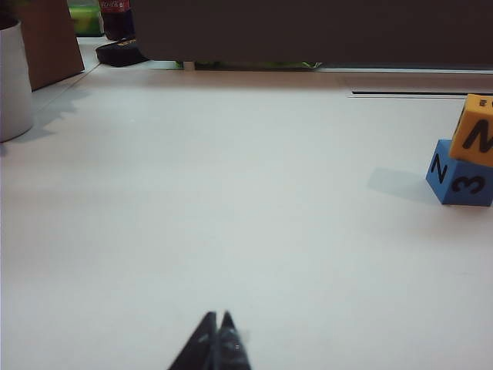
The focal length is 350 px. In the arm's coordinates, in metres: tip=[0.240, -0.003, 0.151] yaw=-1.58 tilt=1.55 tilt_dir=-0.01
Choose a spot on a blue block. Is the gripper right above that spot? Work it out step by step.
Blue block: at (463, 183)
Spot straight below the gripper: below the picture
Offset right in the picture ≈ 0.215 m
Offset up in the picture ≈ 0.244 m
Picture right, in the arm's axes = (cos(yaw), sin(yaw)) = (cos(-1.58), sin(-1.58)) = (-0.009, -1.000)
Picture up, in the arm's axes = (-sin(yaw), cos(yaw)) = (1.000, -0.009)
Move = offset right × picture right + offset up × picture up = 0.215 × (-0.009, -1.000) + 0.244 × (1.000, -0.009) = (0.242, -0.217) m
Goal = tip + move = (0.240, -0.003) + (0.242, -0.217) = (0.482, -0.220) m
Distance to move = √(0.242² + (-0.217)²) = 0.325 m
Lined up (within 0.02 m)? 0.325 ≥ 0.02, so no
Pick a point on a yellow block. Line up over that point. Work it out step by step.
Yellow block: at (471, 146)
Spot straight below the gripper: below the picture
Offset right in the picture ≈ 0.212 m
Offset up in the picture ≈ 0.245 m
Picture right, in the arm's axes = (cos(yaw), sin(yaw)) = (cos(-1.58), sin(-1.58)) = (-0.009, -1.000)
Picture up, in the arm's axes = (-sin(yaw), cos(yaw)) = (1.000, -0.009)
Move = offset right × picture right + offset up × picture up = 0.212 × (-0.009, -1.000) + 0.245 × (1.000, -0.009) = (0.243, -0.214) m
Goal = tip + move = (0.240, -0.003) + (0.243, -0.214) = (0.483, -0.217) m
Distance to move = √(0.243² + (-0.214)²) = 0.324 m
Already lined up (within 0.02 m)? 0.324 ≥ 0.02, so no
